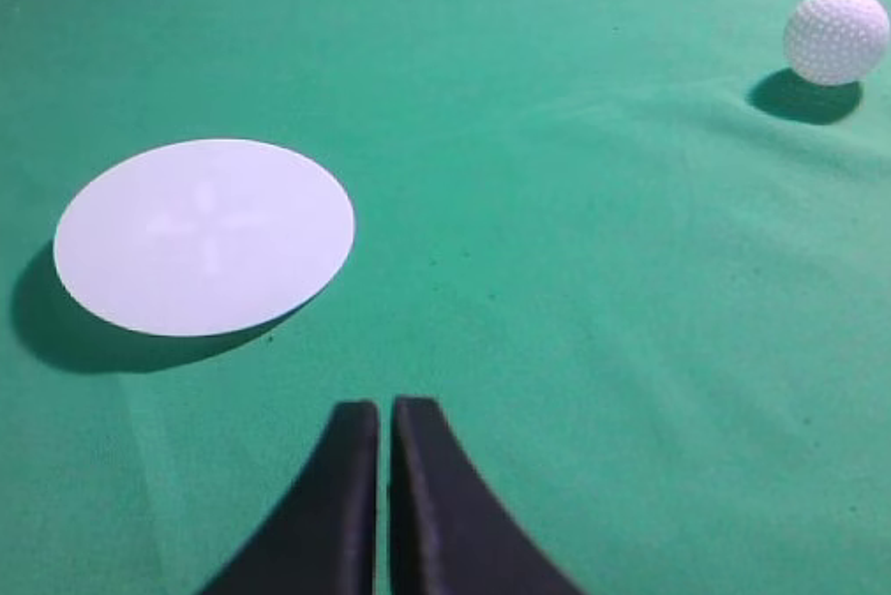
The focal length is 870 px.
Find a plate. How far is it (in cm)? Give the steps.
Pixel: (203, 237)
Edge pixels: (53, 238), (353, 238)
Size in pixels = 353 - 53 = 300 px
Physical size: about 12.1 cm
Depth = focal length * physical size / size in pixels = 870 * 12.1 / 300 = 35.1 cm
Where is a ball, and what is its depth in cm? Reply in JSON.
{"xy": [837, 34], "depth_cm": 35.6}
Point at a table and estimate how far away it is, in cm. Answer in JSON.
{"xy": [567, 302], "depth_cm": 30.5}
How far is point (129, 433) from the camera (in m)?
0.288
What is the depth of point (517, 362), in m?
0.287
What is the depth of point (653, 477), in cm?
24.9
